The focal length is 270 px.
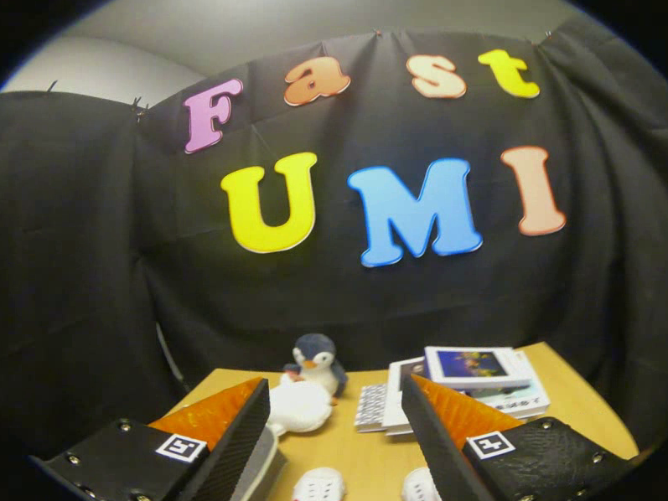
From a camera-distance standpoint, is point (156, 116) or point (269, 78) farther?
point (156, 116)

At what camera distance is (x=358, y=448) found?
1.390 feet

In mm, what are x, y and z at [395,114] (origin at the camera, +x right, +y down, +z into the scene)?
(183, -483, 733)

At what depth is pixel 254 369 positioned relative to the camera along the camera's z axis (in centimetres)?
90.9

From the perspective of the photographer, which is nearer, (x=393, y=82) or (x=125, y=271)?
(x=393, y=82)

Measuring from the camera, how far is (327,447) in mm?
439

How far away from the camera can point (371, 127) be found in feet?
2.468

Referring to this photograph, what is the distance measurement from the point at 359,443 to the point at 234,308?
0.655m

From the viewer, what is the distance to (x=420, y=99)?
2.336 ft

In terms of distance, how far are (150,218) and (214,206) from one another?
13.97 inches

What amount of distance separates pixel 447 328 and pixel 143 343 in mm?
1163

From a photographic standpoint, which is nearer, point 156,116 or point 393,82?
point 393,82

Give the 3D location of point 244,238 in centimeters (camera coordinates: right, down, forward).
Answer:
(-29.1, -4.9, 86.2)

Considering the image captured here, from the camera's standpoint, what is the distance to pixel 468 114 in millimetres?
683

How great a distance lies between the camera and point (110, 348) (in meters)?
0.726

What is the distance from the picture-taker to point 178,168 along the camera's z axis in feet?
3.009

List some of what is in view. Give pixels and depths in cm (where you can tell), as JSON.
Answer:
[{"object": "wooden table", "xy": [372, 462], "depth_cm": 37.5}, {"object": "plush penguin", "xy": [318, 361], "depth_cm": 60.2}, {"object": "clear storage box", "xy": [253, 482]}, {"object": "white plush toy", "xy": [299, 407], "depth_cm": 49.5}]

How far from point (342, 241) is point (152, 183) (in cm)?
86.3
